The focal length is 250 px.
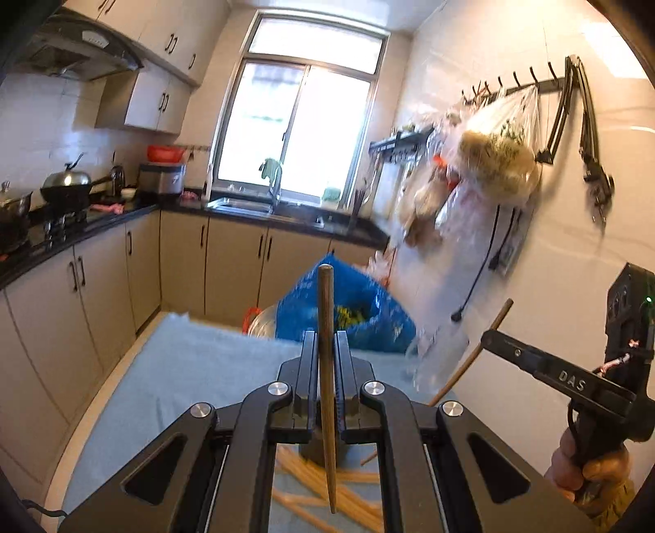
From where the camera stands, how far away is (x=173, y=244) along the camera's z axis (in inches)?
54.27

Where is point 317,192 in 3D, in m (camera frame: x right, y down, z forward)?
(-0.069, -0.648, 1.961)

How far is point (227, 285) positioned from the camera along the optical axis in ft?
4.961

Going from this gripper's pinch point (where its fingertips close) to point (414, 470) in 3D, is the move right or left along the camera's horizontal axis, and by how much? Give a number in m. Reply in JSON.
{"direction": "right", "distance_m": 0.020}

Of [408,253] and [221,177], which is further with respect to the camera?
[221,177]

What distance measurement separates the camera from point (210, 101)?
1500mm

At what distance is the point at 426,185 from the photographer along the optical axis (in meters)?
0.915

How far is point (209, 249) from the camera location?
55.63 inches

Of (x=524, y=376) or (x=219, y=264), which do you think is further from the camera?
(x=219, y=264)

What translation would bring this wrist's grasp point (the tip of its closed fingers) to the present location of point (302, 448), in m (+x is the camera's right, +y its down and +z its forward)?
(-0.035, 0.223, 0.174)

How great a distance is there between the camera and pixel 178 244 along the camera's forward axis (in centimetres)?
137.9

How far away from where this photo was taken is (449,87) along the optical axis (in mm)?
886

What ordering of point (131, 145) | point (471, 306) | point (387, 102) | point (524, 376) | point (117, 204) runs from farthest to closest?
point (387, 102)
point (131, 145)
point (117, 204)
point (471, 306)
point (524, 376)

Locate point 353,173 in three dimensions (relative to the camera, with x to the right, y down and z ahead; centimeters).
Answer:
(21.3, -79.0, 187.5)

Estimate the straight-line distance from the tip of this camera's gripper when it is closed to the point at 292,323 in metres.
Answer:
0.642

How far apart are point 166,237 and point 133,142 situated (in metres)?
0.844

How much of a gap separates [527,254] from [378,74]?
1.913m

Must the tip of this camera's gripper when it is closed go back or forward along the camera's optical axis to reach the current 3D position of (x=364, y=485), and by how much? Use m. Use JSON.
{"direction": "forward", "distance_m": 0.146}

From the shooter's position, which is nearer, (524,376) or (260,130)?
(524,376)

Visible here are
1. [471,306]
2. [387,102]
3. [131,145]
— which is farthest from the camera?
[387,102]

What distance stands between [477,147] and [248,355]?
27.20 inches

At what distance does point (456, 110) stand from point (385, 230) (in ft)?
3.108

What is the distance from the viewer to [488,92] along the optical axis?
1.911 feet

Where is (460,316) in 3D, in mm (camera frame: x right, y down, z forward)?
(422, 134, 702)

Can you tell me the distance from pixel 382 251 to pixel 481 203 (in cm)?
89.4

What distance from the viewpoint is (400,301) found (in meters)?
1.179

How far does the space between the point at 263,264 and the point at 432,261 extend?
960mm
